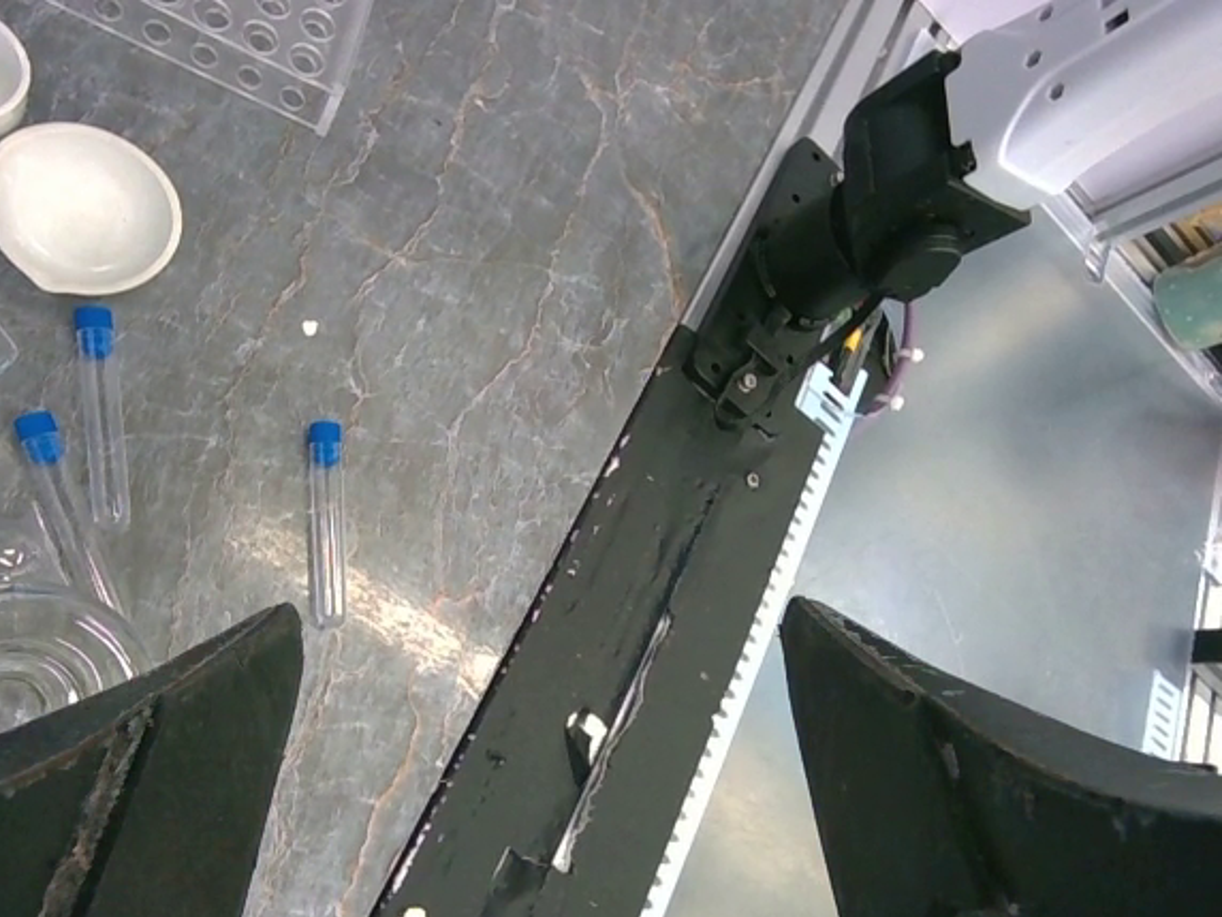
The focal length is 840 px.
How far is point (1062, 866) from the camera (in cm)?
6.8
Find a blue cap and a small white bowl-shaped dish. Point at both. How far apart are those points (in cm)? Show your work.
Blue cap: at (37, 428), depth ≈ 29.6 cm
Small white bowl-shaped dish: at (80, 208), depth ≈ 31.0 cm
Difference in the image plane ≈ 8.4 cm
Depth difference = 31.0 − 29.6 = 1.4 cm
Distance = √(difference in the image plane² + depth difference²) = √(8.4² + 1.4²) = 8.5 cm
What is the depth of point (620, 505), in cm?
41.9
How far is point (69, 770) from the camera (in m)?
0.08
